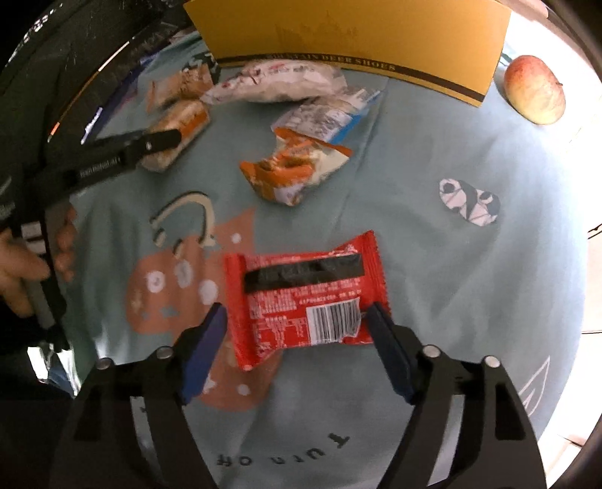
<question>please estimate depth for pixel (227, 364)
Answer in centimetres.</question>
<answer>13.0</answer>
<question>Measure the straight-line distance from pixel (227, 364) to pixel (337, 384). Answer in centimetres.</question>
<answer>7.0</answer>
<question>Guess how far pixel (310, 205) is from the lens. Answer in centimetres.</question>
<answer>14.9</answer>
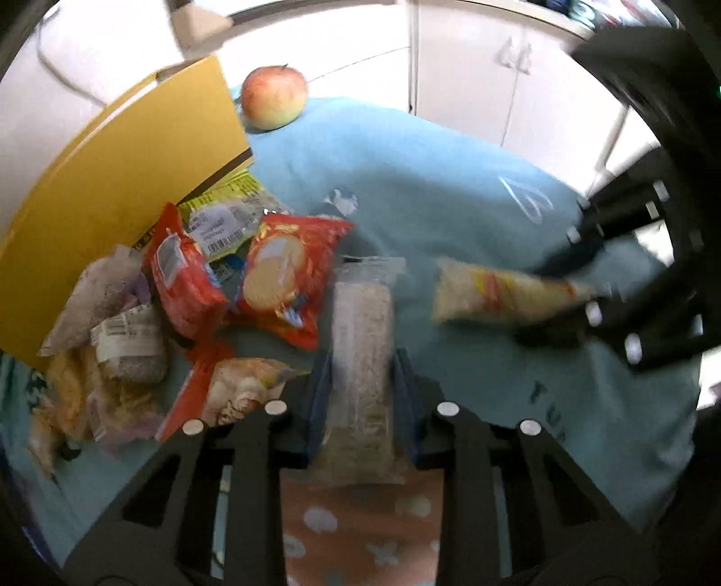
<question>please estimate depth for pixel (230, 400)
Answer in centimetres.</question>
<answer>9.8</answer>
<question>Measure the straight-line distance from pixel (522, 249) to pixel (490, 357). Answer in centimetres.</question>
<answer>7.7</answer>
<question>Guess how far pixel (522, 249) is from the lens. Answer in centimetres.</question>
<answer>15.5</answer>
